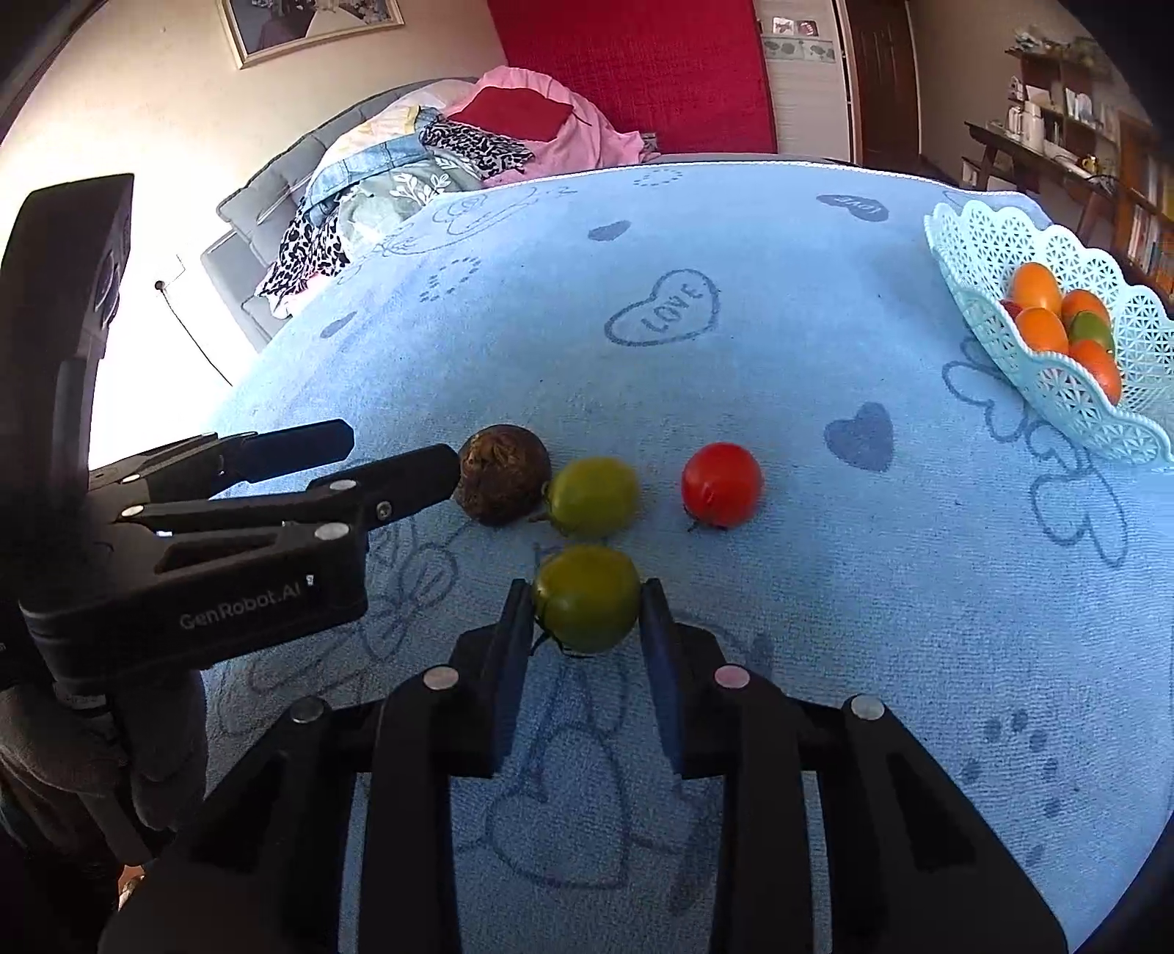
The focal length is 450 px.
In the picture, is the red tomato at (x=721, y=485) further left or further right than the brown round fruit at (x=503, y=474)?
Answer: right
is a 15 mm opening between the fingers too small for the red tomato at (x=721, y=485)? (Y/N)
Answer: Y
